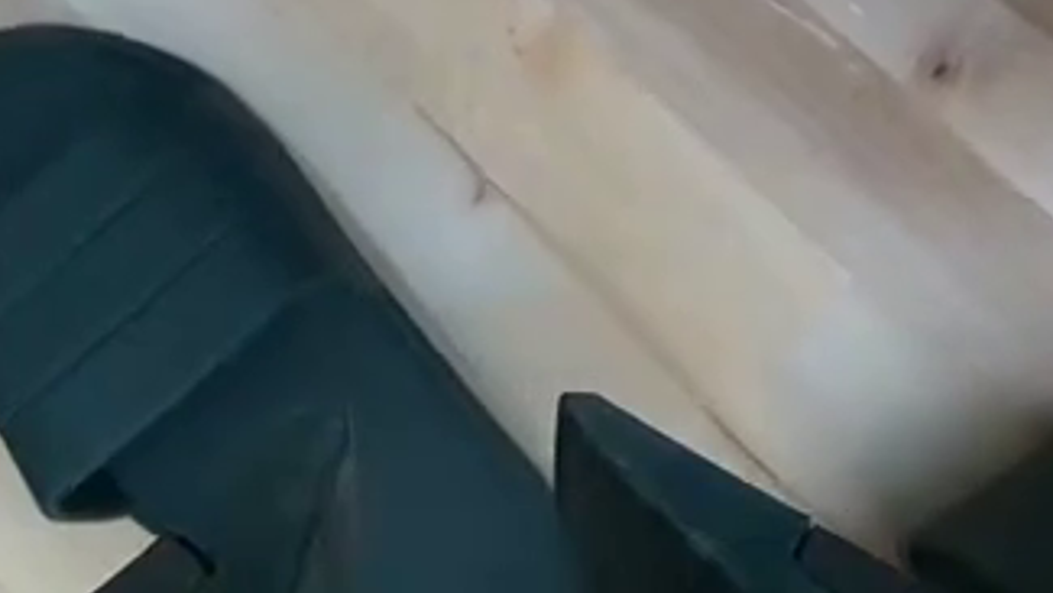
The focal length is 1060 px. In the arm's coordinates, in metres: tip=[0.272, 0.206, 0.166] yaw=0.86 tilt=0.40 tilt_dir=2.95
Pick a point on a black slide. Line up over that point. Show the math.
Black slide: pixel (163, 309)
Where the gripper would land: (555, 319)
Error right in the picture ~ -0.082 m
Error up in the picture ~ 0.005 m
Picture right, in the arm's axes = (cos(yaw), sin(yaw)) = (cos(0.86), sin(0.86)) = (0.652, 0.758)
Picture up, in the arm's axes = (-sin(yaw), cos(yaw)) = (-0.758, 0.652)
Move = error right * picture right + error up * picture up = -0.082 * (0.652, 0.758) + 0.005 * (-0.758, 0.652) = (-0.057, -0.059) m
Target = tip + move = (0.272, 0.206) + (-0.057, -0.059) = (0.215, 0.147) m
Length of the move = sqrt((-0.057)**2 + (-0.059)**2) = 0.082 m
Lined up to begin with (within 0.02 m)? 0.082 >= 0.02, so no
